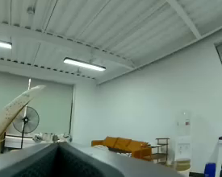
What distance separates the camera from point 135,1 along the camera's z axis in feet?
6.115

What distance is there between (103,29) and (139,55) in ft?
5.189

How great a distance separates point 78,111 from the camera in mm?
4655

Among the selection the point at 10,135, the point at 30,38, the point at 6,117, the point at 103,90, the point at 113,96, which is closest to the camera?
the point at 6,117

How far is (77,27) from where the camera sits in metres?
2.261

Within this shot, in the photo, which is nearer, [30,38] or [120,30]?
[30,38]

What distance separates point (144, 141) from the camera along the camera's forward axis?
3.508m

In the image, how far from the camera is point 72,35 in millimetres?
2478

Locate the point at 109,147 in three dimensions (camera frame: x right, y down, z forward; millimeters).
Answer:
(43, 1865, 3838)

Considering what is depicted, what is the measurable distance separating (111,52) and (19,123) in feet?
10.895

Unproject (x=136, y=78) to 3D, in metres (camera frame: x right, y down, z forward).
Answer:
(0.819, -0.311, 4.106)

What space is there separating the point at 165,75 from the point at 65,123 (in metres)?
3.624

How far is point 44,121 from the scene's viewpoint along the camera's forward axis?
149.06 inches

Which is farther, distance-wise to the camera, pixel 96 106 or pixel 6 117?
pixel 96 106

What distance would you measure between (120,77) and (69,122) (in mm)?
2546

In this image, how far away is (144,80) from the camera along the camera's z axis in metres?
3.901

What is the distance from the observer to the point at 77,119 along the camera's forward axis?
178.84 inches

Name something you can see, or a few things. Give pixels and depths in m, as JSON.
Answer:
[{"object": "tube", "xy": [8, 112], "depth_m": 0.154}]
